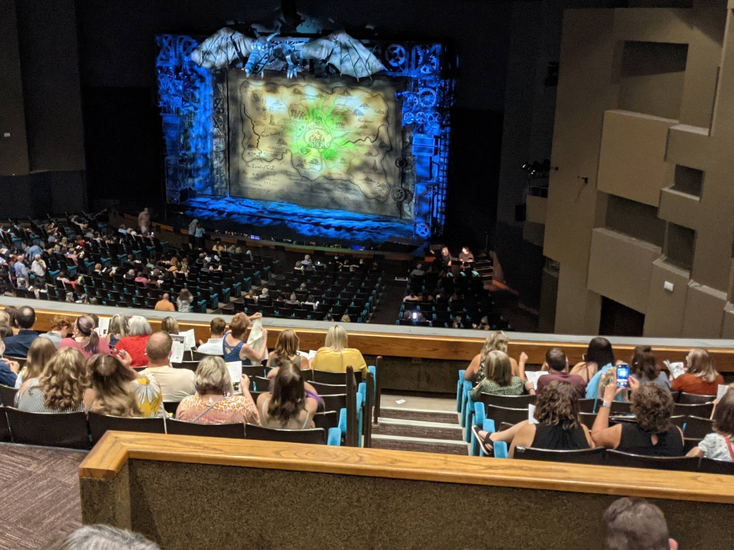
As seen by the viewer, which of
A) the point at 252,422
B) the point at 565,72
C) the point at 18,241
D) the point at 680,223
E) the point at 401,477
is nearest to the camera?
the point at 401,477

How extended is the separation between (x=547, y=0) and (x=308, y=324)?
32.3ft

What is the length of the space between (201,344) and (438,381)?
6.74 feet

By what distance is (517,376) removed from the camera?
5433 millimetres

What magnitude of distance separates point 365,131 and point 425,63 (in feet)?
8.02

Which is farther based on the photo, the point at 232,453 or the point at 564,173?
the point at 564,173

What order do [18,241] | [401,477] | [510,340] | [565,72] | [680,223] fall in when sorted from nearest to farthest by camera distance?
[401,477] < [510,340] < [680,223] < [565,72] < [18,241]

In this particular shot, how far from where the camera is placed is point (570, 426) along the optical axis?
3.71 meters

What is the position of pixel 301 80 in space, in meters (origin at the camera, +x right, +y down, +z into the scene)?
(-1.66, -4.91, 19.57)

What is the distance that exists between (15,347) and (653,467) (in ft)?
13.6

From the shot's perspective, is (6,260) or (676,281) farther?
(6,260)

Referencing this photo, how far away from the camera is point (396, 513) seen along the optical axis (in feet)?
9.07

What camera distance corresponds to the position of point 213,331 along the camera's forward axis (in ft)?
20.2

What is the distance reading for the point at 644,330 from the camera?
10.8 m

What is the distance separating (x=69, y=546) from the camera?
1769mm

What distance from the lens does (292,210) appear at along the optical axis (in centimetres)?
2043

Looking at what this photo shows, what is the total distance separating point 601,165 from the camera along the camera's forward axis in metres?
11.6

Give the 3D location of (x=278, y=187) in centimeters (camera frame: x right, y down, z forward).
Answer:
(-235, -231, 2059)

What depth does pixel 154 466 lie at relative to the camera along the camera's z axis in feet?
9.28

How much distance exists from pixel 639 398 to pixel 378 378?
2.32 meters

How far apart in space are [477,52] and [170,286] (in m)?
9.06

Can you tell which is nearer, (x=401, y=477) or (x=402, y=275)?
(x=401, y=477)

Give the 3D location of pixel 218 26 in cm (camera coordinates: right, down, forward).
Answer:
(-387, -649, 2008)
